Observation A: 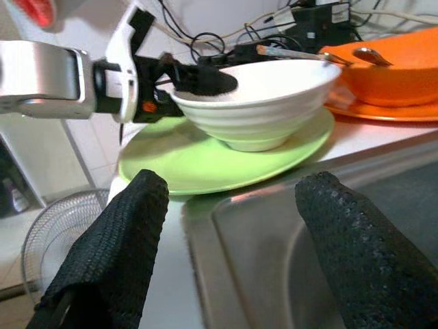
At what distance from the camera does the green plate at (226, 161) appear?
approx. 10.2 inches

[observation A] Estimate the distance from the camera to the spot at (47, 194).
approx. 43.0 inches

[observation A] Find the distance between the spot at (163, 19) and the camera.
approx. 28.4 inches

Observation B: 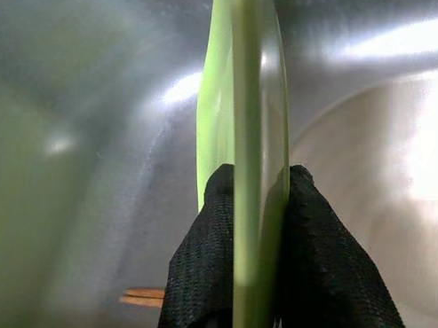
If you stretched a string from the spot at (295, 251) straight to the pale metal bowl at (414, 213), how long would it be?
approx. 6.1 inches

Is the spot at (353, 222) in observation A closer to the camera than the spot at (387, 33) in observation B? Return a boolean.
true

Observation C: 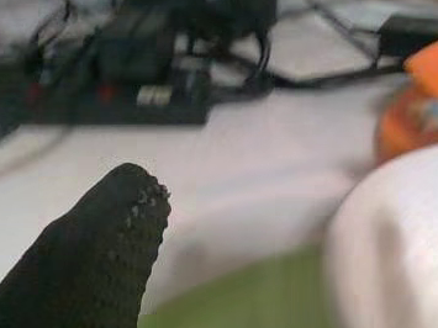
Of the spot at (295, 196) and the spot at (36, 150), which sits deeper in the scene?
the spot at (36, 150)

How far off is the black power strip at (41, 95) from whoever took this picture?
approx. 15.1 inches

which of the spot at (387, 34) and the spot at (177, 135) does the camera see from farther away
the spot at (387, 34)

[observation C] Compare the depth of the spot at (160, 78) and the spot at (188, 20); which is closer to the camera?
the spot at (160, 78)

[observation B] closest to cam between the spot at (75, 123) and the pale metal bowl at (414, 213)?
the pale metal bowl at (414, 213)

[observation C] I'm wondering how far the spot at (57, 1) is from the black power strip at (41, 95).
approx. 8.9 inches

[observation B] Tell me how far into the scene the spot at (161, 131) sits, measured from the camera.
approx. 12.0 inches

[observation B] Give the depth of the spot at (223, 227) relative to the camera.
approx. 2.7 inches

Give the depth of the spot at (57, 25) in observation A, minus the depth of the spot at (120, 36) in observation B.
17.8 inches

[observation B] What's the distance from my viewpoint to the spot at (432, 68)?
approx. 9.0 inches

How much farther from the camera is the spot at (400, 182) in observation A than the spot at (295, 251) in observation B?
5.7 inches

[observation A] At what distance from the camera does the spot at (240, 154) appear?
approx. 10.4 inches

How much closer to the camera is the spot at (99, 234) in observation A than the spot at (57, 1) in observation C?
19.6 inches

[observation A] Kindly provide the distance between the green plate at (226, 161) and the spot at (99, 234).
approx. 7.8 inches

